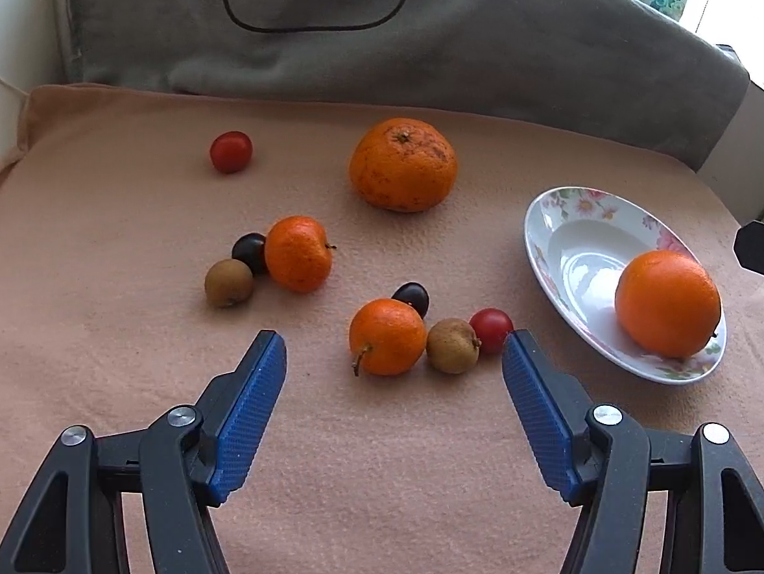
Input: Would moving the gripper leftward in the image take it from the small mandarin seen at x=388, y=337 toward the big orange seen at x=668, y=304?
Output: No.
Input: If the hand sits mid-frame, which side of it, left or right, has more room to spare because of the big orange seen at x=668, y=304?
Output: Left.
